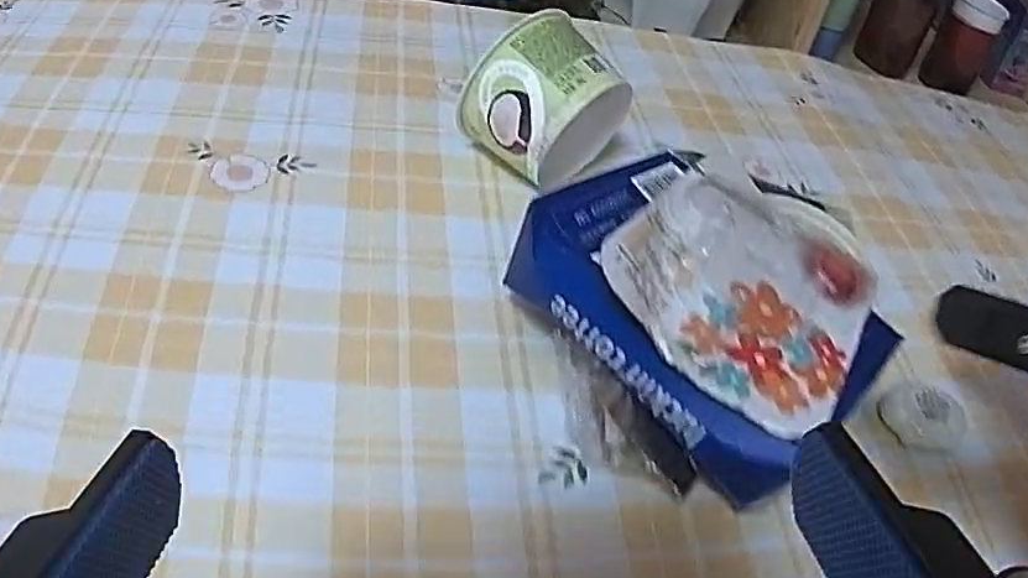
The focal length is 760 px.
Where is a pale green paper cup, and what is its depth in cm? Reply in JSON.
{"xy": [543, 103], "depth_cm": 36.0}
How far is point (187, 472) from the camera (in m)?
0.25
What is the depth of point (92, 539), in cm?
8.0
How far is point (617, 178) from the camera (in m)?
0.33
